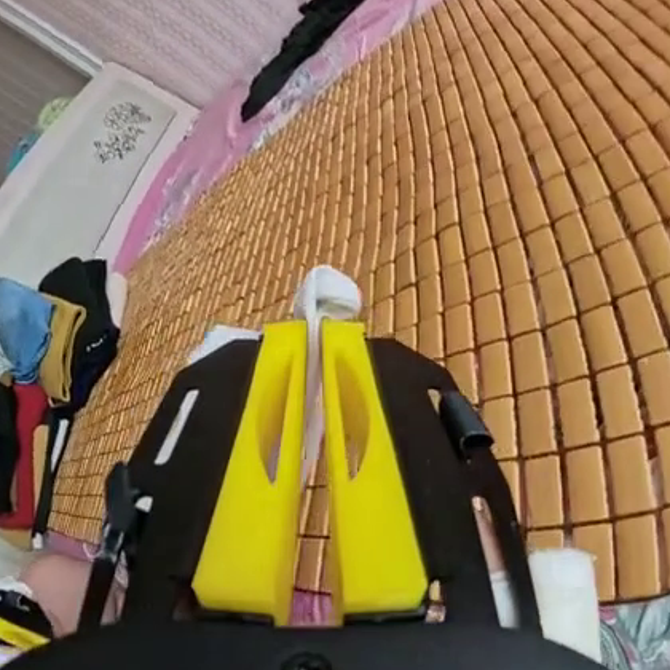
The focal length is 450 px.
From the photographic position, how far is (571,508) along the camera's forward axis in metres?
0.227

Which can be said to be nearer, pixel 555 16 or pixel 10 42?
pixel 555 16

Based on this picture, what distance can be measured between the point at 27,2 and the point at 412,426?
270.1 cm

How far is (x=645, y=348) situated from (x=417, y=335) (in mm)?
185

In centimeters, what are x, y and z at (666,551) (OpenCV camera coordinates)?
(17.0, 11.0, 17.9)

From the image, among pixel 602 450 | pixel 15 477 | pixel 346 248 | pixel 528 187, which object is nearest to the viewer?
pixel 602 450

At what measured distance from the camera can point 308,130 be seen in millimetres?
829

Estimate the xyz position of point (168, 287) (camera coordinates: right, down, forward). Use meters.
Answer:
(-0.382, -0.106, 0.978)

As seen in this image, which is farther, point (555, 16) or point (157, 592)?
point (555, 16)

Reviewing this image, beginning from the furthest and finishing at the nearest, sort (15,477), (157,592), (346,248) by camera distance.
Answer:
(15,477) → (346,248) → (157,592)

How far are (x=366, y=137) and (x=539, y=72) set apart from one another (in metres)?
0.283

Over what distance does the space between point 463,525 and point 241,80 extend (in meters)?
2.050

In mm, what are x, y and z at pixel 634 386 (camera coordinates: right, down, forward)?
(177, 31, 232)

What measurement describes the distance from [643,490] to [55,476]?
1.230 meters

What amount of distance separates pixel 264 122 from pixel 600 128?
3.188 ft

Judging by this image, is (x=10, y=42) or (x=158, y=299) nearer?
(x=158, y=299)

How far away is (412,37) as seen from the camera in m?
0.692

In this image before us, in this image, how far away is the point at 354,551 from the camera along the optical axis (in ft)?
0.212

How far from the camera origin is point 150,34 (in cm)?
177.9

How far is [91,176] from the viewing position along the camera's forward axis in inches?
64.66

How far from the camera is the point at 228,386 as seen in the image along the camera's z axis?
0.092 m

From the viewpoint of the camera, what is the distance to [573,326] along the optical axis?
276 mm

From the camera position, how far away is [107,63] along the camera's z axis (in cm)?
188.9
